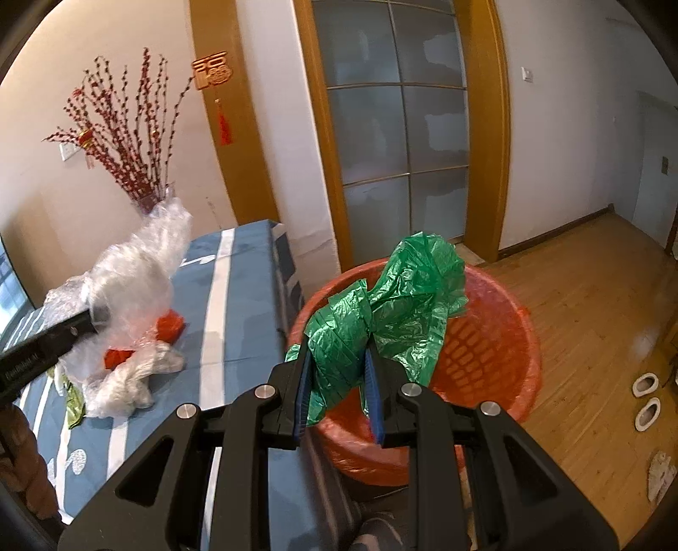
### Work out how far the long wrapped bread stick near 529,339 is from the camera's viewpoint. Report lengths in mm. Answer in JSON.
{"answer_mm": null}

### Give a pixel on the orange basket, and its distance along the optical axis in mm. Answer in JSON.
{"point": [500, 339], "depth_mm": 285}

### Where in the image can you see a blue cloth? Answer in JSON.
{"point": [250, 305]}

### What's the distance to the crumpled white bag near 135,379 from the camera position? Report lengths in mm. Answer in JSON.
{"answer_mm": 205}

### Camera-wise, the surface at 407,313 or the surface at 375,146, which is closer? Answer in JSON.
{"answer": "surface at 407,313"}

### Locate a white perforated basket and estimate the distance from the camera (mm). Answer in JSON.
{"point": null, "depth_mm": null}

